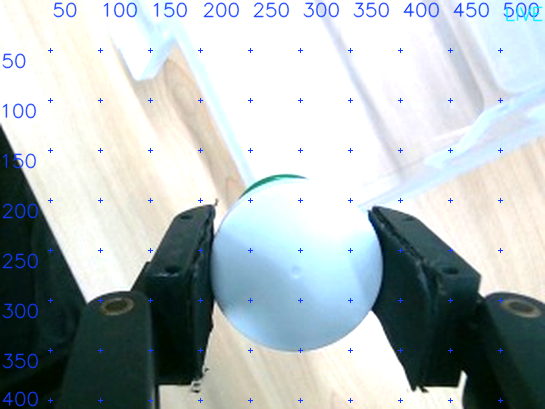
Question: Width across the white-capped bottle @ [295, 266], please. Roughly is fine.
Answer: Approximately 4 cm.

